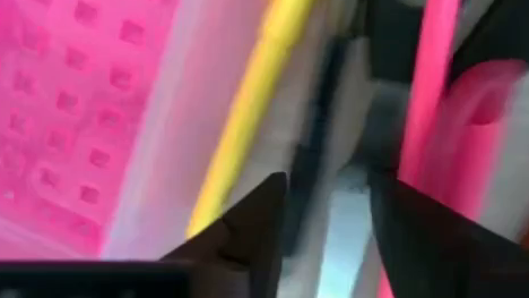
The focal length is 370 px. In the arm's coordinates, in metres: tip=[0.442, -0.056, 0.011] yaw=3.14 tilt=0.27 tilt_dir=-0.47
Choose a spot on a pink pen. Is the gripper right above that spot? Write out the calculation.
Pink pen: pixel (425, 87)
Going straight down, the gripper lands at: (327, 184)
Offset right in the picture ≈ 0.023 m
Offset up in the picture ≈ 0.032 m
Picture right, in the arm's axes = (cos(yaw), sin(yaw)) = (cos(3.14), sin(3.14)) = (-1.000, 0.002)
Picture up, in the arm's axes = (-sin(yaw), cos(yaw)) = (-0.002, -1.000)
Move = offset right × picture right + offset up × picture up = 0.023 × (-1.000, 0.002) + 0.032 × (-0.002, -1.000) = (-0.023, -0.032) m
New position = tip + move = (0.442, -0.056) + (-0.023, -0.032) = (0.419, -0.088) m
Length of the move = √((-0.023)² + (-0.032)²) = 0.039 m
Lined up (within 0.02 m)? 0.039 ≥ 0.02, so no
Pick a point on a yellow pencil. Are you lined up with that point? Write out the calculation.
Yellow pencil: pixel (267, 52)
Going straight down, the gripper lands at: (327, 184)
Offset right in the picture ≈ -0.014 m
Offset up in the picture ≈ 0.039 m
Picture right, in the arm's axes = (cos(yaw), sin(yaw)) = (cos(3.14), sin(3.14)) = (-1.000, 0.002)
Picture up, in the arm's axes = (-sin(yaw), cos(yaw)) = (-0.002, -1.000)
Move = offset right × picture right + offset up × picture up = -0.014 × (-1.000, 0.002) + 0.039 × (-0.002, -1.000) = (0.014, -0.039) m
New position = tip + move = (0.442, -0.056) + (0.014, -0.039) = (0.456, -0.095) m
Length of the move = √(0.014² + (-0.039)²) = 0.041 m
Lined up (within 0.02 m)? 0.041 ≥ 0.02, so no
